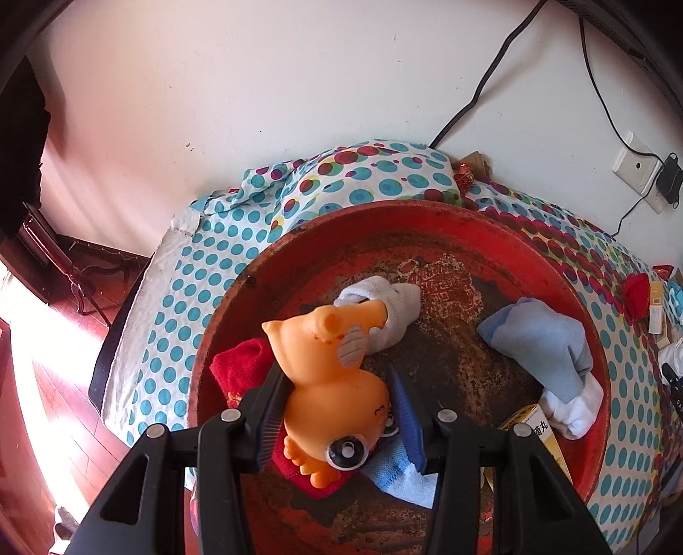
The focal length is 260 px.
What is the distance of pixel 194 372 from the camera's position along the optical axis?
0.138 m

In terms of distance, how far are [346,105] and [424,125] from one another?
0.108m

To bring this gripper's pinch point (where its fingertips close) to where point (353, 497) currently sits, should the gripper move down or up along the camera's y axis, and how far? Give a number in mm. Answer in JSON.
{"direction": "down", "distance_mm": 95}

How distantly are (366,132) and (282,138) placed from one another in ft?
0.439

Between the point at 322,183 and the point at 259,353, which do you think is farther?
the point at 322,183

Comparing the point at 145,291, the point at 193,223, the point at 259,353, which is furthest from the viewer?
the point at 193,223

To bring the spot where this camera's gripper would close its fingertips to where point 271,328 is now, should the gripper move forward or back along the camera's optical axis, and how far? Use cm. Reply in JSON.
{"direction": "back", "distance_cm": 2.7}

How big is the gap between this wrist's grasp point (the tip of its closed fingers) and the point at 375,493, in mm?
96

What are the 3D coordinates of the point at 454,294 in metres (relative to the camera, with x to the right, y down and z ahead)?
(0.101, 0.000, 0.210)

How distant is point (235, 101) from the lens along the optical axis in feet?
1.003

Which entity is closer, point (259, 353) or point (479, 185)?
point (259, 353)

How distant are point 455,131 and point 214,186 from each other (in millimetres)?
465

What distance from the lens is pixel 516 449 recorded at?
2.07 inches

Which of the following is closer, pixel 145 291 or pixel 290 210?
pixel 290 210

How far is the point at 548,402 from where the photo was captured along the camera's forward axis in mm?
131

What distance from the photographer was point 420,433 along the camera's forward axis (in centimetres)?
6.8

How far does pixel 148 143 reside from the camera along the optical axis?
15.45 inches

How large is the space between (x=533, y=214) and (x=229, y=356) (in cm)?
39.1

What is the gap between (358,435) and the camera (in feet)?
0.284

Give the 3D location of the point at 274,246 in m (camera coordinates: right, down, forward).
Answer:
(-0.046, -0.035, 0.185)

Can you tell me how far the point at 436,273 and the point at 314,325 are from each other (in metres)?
0.162

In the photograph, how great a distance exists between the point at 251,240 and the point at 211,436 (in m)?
0.410

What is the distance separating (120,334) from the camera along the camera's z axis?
0.341 meters

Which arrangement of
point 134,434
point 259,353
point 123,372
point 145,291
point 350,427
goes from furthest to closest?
point 145,291 > point 123,372 > point 134,434 > point 259,353 > point 350,427

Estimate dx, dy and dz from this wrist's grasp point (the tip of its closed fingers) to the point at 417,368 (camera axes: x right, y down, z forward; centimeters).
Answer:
(5.8, 1.8, 4.8)

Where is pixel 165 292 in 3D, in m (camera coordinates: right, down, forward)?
(-0.299, -0.005, 0.385)

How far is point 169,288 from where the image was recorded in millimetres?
389
